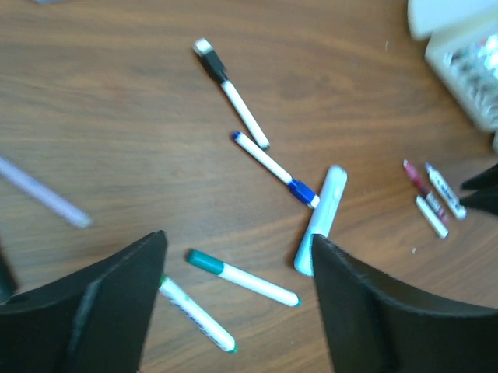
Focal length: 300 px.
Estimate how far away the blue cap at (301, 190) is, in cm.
31.8
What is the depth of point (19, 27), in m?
0.208
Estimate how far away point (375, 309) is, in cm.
7.2
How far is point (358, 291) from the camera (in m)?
0.083
